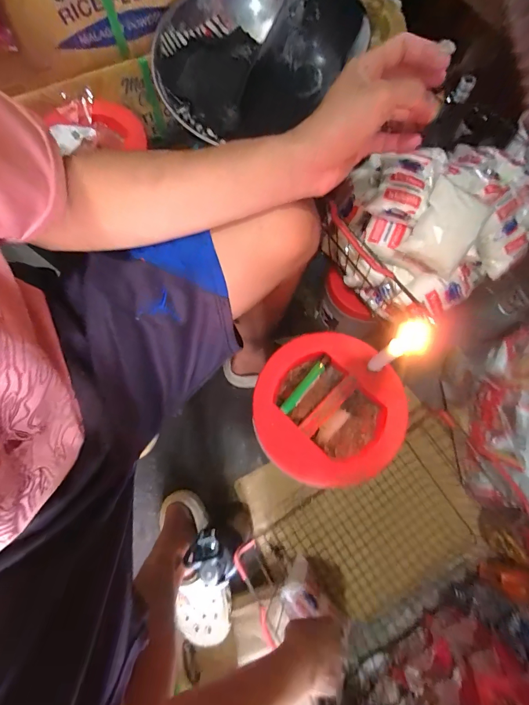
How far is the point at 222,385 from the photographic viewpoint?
2.696ft

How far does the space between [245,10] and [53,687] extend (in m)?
0.769

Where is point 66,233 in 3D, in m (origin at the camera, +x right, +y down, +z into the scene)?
(-0.199, -0.120, 0.329)

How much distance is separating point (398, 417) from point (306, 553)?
545 millimetres

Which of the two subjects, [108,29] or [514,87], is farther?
[514,87]

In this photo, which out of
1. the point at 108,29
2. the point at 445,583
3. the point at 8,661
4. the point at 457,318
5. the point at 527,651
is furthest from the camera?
the point at 457,318

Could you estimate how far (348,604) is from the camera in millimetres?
701

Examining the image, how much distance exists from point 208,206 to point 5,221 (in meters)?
0.159

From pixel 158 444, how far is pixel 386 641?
631 mm

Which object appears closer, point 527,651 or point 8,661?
point 8,661

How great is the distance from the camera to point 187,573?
648mm

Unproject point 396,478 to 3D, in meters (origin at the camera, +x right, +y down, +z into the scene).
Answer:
(0.314, 0.300, 0.779)

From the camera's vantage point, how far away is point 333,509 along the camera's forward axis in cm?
75.6

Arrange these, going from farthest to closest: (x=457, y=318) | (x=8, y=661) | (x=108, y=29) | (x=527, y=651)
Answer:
1. (x=457, y=318)
2. (x=527, y=651)
3. (x=108, y=29)
4. (x=8, y=661)

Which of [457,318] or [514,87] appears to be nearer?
[514,87]

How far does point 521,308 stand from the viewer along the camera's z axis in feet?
2.776

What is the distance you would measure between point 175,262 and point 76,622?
0.403 metres

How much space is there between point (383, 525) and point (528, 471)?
1.039 ft

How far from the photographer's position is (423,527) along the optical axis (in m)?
0.750

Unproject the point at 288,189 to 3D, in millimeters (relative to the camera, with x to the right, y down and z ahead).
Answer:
(22, -149, 298)

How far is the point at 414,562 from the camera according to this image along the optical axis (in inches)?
28.25

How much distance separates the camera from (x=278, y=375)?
351 millimetres

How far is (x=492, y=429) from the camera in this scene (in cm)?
63.7
